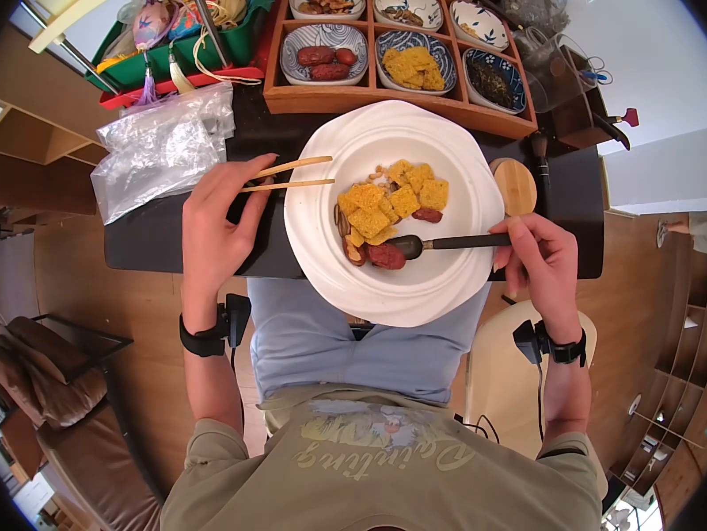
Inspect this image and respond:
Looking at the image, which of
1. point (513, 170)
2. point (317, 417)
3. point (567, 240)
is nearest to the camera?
point (567, 240)

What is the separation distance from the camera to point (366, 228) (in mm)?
255

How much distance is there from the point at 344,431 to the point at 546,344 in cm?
27.1

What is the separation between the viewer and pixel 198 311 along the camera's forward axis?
245 millimetres

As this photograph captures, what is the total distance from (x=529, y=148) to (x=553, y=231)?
0.181 m

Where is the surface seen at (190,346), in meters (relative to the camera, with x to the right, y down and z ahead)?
(-0.184, 0.094, 0.260)

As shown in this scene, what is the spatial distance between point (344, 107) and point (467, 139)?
138 mm

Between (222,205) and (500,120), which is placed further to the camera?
(500,120)

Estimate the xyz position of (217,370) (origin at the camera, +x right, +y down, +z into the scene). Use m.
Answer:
(-0.171, 0.134, 0.297)

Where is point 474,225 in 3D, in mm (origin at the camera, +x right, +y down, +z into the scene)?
(124, -40, 257)

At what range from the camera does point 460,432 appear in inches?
11.90

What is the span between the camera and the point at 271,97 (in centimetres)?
22.8

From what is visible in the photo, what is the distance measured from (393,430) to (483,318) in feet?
1.495

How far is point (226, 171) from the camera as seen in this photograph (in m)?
0.210

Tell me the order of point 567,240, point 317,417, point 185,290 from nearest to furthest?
1. point 567,240
2. point 185,290
3. point 317,417

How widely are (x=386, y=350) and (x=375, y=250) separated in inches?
9.87

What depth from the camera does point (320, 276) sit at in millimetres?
244

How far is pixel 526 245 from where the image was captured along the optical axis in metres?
0.212

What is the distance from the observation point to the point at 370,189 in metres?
0.258

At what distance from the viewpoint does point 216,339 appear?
0.270 m

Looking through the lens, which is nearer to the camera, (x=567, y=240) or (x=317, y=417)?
(x=567, y=240)

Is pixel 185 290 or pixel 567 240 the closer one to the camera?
pixel 567 240

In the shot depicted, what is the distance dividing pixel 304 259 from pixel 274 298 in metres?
0.252
